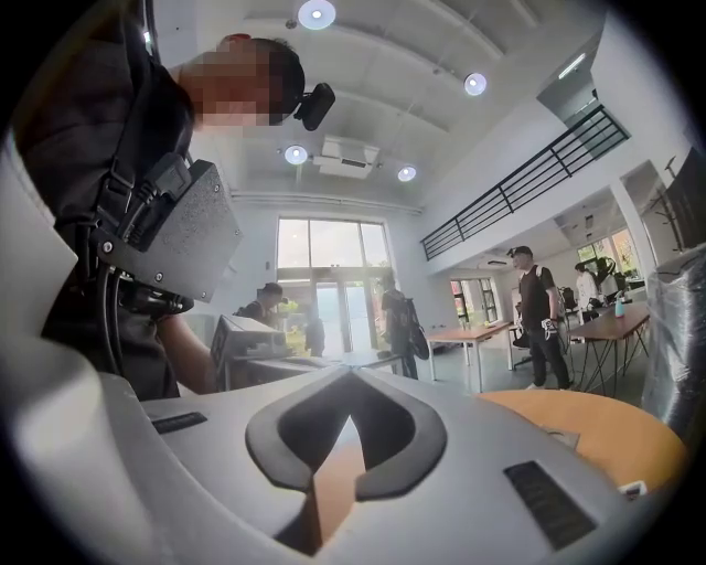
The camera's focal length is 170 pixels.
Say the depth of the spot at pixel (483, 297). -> 7.76 m
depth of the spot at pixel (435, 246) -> 6.46 m
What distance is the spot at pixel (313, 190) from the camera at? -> 5.72 m
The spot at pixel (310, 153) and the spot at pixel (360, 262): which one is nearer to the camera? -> the spot at pixel (310, 153)
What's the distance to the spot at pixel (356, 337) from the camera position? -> 5.73 m
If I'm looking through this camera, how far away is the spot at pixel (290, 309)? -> 5.19 m
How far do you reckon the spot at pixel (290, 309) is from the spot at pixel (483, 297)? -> 9.57 m
